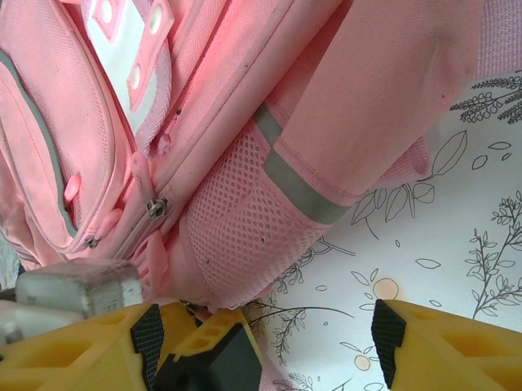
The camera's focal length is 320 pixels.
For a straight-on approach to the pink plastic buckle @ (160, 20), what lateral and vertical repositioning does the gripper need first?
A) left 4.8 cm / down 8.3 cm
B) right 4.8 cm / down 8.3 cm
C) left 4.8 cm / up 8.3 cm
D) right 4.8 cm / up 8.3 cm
C) left 4.8 cm / up 8.3 cm
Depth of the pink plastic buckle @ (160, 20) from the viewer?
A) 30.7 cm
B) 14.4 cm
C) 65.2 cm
B) 14.4 cm
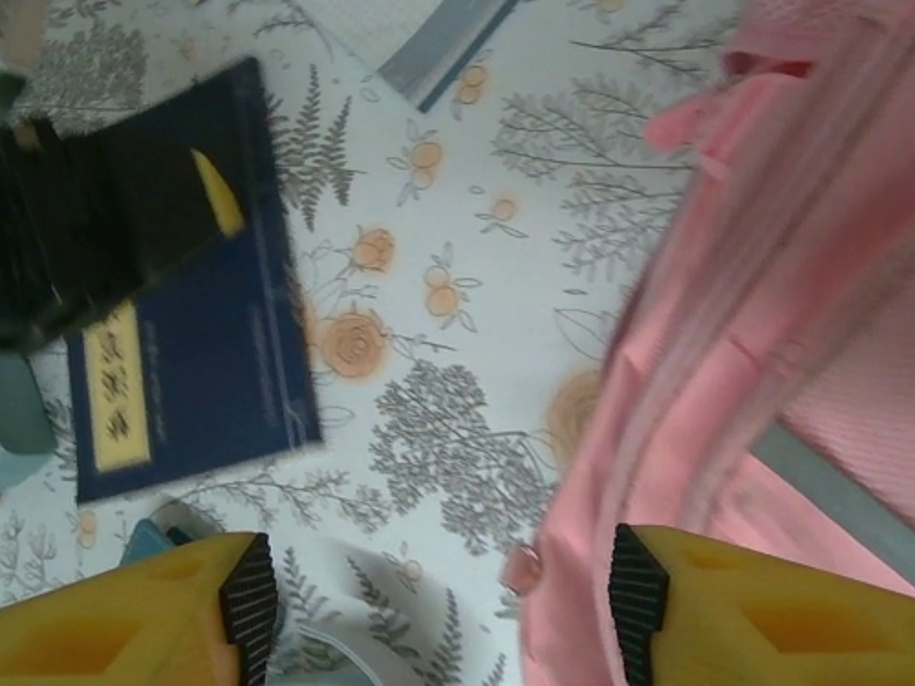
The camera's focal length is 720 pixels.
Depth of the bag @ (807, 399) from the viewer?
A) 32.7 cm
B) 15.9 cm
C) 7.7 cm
B) 15.9 cm
